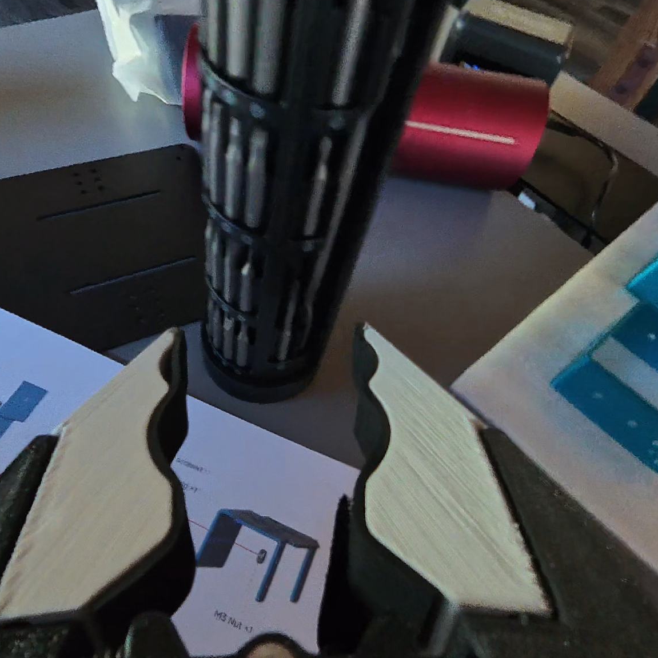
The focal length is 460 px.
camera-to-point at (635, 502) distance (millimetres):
203
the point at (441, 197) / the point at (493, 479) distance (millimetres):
255
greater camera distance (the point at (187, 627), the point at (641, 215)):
point at (641, 215)
